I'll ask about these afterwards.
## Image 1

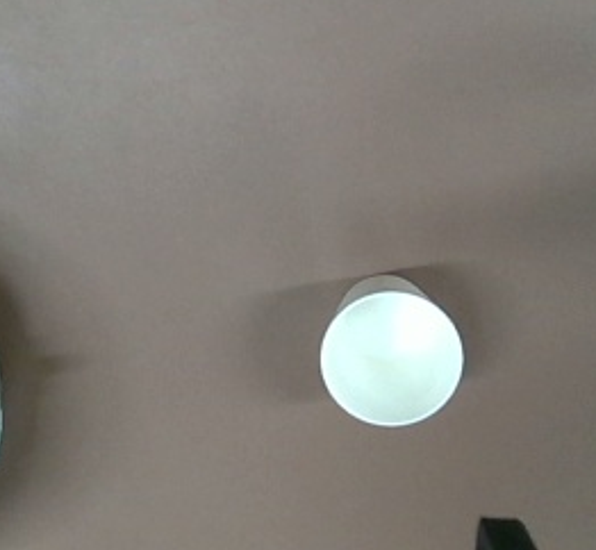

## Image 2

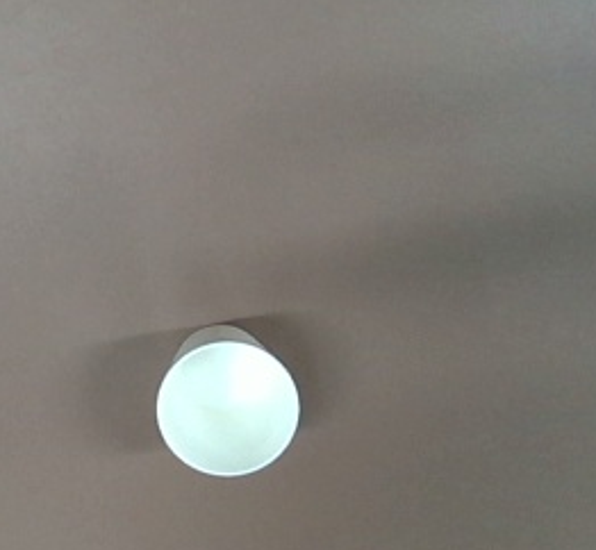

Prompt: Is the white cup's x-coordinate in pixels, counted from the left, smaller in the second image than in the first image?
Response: Yes.

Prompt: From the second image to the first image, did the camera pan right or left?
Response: Left.

